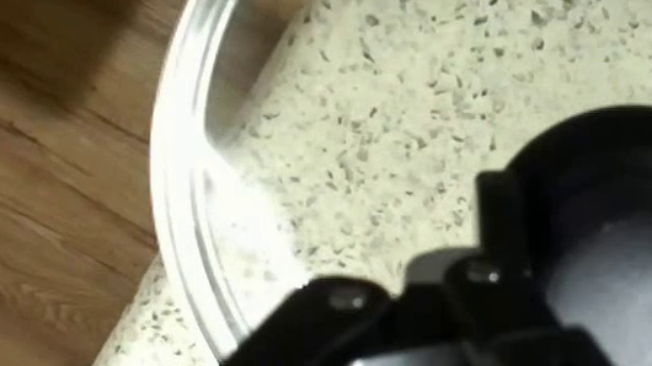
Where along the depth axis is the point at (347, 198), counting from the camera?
Roughly 0.29 metres.
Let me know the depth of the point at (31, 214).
Roughly 1.19 metres.
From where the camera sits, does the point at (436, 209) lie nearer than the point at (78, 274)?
Yes.
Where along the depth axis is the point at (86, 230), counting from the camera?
Roughly 1.19 metres.
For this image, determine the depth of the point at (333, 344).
Roughly 0.11 metres.
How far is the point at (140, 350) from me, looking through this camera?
Roughly 0.30 metres.
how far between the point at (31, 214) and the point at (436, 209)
Roughly 0.99 metres.
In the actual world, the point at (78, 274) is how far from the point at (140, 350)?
Roughly 0.93 metres.
